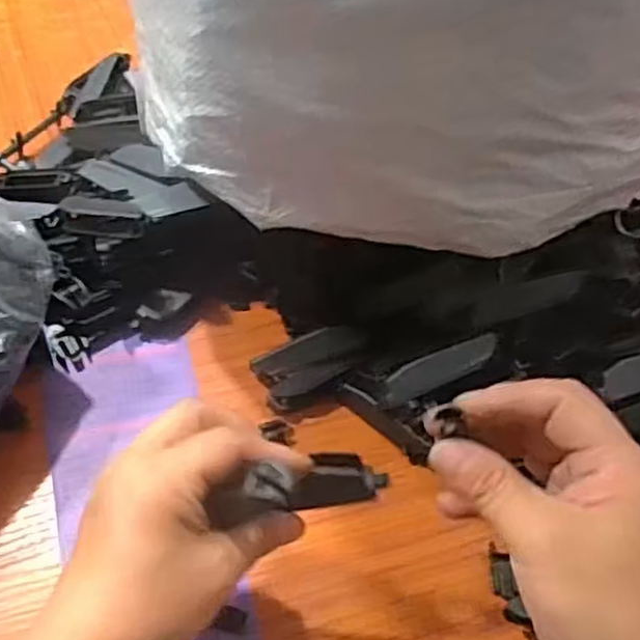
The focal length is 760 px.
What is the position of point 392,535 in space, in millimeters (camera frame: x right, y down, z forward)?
(37, 117, 409)

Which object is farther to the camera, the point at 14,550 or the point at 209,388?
the point at 209,388

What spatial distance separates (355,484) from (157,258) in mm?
228

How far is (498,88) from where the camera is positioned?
346mm

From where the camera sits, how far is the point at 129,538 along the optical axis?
0.268 metres

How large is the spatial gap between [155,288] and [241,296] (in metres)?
0.057

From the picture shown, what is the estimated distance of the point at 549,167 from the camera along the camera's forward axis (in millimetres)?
397

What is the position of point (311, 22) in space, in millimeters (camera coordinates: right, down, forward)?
(-6, -123, 331)

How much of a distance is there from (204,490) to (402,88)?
19.3cm

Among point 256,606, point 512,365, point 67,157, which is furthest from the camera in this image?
point 67,157

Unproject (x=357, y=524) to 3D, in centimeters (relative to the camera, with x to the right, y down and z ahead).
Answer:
(1.8, 11.2, 41.0)

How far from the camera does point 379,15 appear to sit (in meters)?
0.325

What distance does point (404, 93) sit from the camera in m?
0.348

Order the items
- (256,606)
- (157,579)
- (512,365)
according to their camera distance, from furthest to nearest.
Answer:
(512,365) → (256,606) → (157,579)

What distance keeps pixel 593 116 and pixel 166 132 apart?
208 millimetres

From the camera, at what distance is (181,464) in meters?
0.283

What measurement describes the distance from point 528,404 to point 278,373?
0.661 ft

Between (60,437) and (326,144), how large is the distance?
222mm

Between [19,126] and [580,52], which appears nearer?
[580,52]

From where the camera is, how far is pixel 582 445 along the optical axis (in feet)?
0.936

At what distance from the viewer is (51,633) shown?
0.849 ft

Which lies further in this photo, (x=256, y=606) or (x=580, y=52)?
(x=256, y=606)

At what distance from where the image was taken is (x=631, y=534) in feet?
0.883
